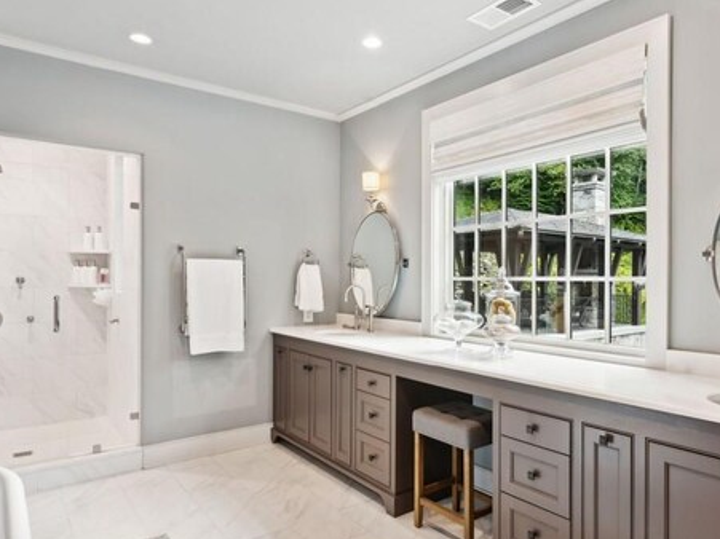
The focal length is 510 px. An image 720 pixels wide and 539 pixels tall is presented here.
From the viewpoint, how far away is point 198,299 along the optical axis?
150 inches

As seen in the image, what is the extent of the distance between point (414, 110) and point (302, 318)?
74.3 inches

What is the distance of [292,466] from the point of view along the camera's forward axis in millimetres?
3614

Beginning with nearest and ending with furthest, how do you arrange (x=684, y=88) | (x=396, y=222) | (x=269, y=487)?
(x=684, y=88) < (x=269, y=487) < (x=396, y=222)

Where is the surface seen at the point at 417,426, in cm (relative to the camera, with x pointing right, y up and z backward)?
(31, -83, -265)

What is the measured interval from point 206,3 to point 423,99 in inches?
58.8

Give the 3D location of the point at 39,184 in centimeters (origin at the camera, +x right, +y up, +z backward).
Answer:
(-254, 68, -444)

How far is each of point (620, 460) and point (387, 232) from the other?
2517 mm

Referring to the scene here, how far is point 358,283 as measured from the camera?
4184 millimetres

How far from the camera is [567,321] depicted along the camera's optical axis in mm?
2750

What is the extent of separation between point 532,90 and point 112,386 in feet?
12.4

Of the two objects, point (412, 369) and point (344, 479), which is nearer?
point (412, 369)

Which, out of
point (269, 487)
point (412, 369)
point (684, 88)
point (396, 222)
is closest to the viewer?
point (684, 88)

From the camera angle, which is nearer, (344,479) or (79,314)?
(344,479)

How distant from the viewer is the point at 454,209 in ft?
11.5

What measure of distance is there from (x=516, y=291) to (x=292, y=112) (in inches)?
94.7

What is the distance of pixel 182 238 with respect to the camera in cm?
387

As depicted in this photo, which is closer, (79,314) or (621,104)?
(621,104)

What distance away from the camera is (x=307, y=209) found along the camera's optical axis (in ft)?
14.3

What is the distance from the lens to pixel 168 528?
9.11 feet

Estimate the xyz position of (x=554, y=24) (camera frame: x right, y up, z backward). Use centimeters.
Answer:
(104, 130, -267)

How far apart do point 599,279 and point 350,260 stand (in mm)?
2196

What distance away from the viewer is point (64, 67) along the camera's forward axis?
138 inches
